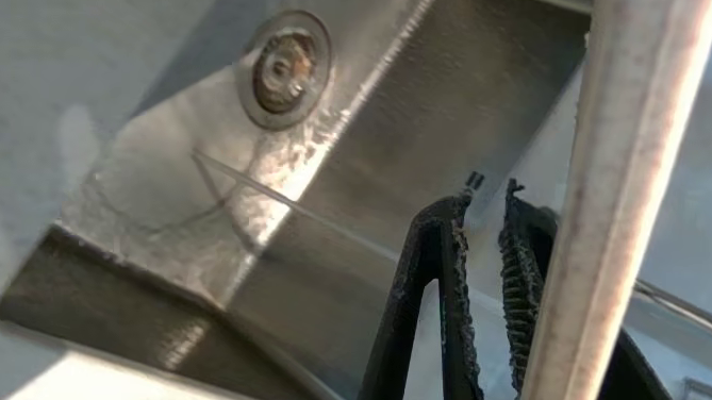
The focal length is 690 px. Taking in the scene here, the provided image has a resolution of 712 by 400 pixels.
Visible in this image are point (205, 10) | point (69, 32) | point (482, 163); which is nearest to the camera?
point (69, 32)

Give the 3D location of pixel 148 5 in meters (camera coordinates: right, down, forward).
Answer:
(-0.083, -0.078, 0.292)

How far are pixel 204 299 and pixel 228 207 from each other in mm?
97

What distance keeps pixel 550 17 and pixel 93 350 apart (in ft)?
1.892

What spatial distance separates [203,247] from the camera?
677 mm

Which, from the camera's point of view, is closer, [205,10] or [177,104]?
[205,10]

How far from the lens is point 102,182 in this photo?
0.561 meters

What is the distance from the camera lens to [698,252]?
26.35 inches

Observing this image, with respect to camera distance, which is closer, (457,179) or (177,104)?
(177,104)

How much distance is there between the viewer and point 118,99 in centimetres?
29.8

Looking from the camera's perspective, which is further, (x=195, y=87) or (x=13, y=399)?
(x=195, y=87)

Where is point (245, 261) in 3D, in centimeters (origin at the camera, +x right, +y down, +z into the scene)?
(-11.5, 6.4, 72.8)

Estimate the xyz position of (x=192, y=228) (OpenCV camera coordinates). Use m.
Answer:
(-0.153, 0.027, 0.659)

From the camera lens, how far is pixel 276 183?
2.371 feet

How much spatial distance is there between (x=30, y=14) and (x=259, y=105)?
0.411 metres

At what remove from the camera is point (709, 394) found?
415 millimetres

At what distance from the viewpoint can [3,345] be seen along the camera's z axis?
303mm

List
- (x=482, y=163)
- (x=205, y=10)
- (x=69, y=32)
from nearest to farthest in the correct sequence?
(x=69, y=32), (x=205, y=10), (x=482, y=163)

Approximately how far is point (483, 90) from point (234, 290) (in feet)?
1.097

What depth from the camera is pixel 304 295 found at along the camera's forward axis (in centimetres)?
70.9

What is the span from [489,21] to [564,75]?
0.350ft

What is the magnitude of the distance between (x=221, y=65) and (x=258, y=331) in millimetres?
268

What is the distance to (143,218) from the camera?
0.609 meters
